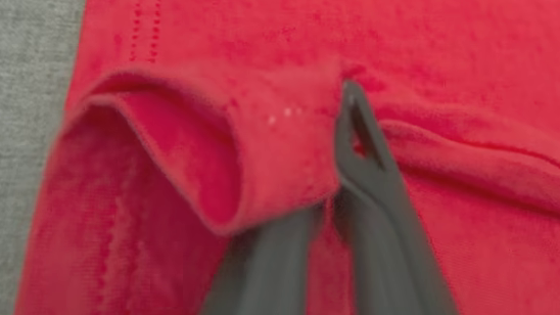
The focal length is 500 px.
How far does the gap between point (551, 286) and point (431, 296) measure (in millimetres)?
79

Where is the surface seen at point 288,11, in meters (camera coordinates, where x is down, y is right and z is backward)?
(-0.041, 0.002, -0.135)

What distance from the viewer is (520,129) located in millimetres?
135

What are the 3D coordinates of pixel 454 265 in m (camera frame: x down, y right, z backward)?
(0.026, 0.042, -0.124)

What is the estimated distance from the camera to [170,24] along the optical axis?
4.96 inches

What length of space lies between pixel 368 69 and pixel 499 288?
6.3 cm

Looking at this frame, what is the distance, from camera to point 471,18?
0.148m

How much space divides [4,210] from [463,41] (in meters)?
0.126

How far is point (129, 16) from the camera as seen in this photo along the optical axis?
0.125 meters

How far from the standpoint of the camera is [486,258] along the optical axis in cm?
12.6

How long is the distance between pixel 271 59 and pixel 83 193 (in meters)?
0.054

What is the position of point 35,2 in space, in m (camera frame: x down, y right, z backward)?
(-0.039, -0.062, -0.125)

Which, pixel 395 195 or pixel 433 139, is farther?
pixel 433 139

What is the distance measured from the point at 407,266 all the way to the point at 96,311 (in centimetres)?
6.9

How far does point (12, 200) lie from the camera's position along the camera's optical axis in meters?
0.110

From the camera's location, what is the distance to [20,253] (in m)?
0.108

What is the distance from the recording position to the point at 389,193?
77mm

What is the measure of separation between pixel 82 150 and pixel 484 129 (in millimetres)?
100

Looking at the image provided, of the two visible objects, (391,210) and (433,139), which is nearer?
(391,210)

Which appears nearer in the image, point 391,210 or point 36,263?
point 391,210

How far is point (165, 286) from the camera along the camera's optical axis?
0.113m
